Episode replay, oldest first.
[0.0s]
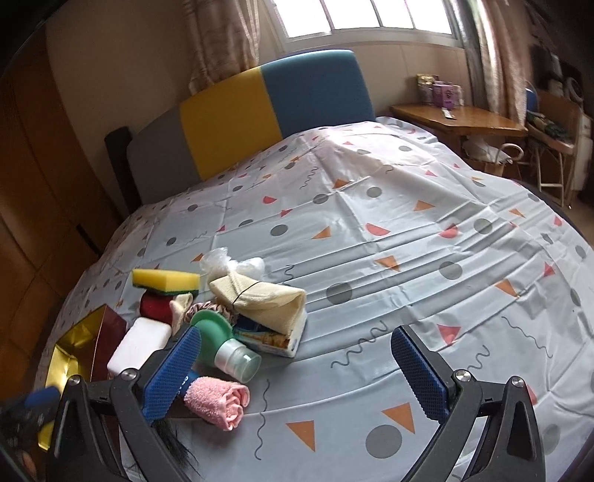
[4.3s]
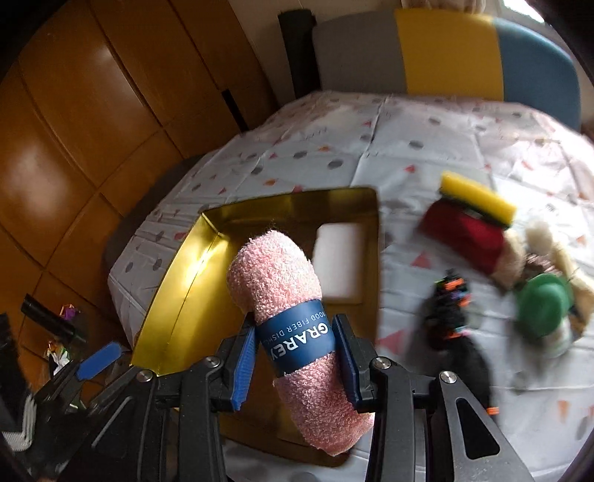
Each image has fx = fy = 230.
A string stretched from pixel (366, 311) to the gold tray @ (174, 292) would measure 260 mm.
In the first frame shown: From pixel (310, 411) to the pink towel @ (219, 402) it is 80 mm.
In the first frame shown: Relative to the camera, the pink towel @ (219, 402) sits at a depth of 161 mm.
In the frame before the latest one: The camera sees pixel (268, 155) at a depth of 678 mm.
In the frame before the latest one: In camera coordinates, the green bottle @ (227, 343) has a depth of 205 mm.
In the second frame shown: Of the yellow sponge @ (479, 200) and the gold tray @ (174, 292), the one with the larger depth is the gold tray.
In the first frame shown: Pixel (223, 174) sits 793 mm from the camera.
